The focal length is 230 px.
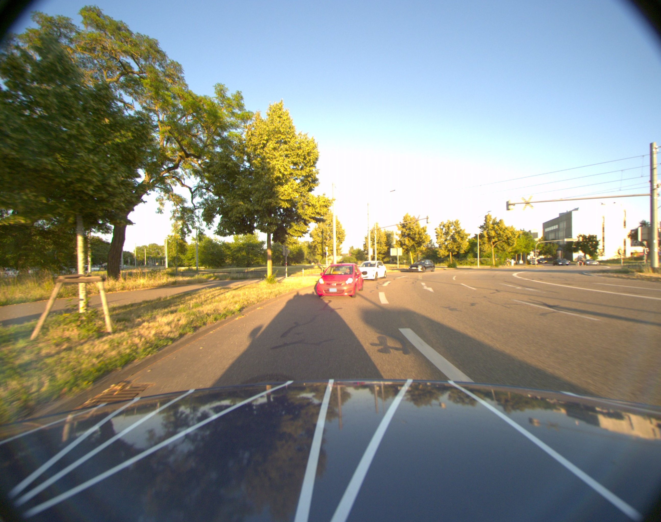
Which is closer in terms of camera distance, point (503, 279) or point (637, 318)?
point (637, 318)

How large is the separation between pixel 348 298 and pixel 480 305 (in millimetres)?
5028

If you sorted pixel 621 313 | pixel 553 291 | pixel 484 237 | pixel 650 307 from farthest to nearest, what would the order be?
pixel 484 237 → pixel 553 291 → pixel 650 307 → pixel 621 313

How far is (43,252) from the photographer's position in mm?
18062

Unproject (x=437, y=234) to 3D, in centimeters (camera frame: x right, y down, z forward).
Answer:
(2029, -563, 4444)

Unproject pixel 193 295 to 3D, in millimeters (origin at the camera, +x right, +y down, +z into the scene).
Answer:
(-6679, 1549, 11235)

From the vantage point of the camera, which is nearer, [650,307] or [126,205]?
[126,205]

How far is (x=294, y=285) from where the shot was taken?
49.2 ft

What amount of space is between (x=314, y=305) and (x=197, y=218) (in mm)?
13070

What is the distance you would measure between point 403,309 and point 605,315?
523 centimetres

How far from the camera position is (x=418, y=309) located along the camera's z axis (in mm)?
7933

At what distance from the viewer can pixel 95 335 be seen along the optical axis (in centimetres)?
490

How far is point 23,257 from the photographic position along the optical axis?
52.7 feet

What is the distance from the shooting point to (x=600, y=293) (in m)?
9.61

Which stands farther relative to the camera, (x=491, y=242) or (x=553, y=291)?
(x=491, y=242)

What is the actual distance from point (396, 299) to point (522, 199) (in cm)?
1775

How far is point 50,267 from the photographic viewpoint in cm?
1681

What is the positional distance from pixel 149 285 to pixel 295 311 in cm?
1148

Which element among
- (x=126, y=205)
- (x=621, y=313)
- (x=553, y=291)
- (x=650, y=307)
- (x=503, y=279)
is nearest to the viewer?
(x=126, y=205)

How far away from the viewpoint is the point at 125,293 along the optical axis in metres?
12.1

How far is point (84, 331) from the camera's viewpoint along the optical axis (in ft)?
16.2

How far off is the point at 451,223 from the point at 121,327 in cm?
4722

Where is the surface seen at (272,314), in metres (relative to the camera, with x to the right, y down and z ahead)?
(-1.90, 1.64, 7.44)
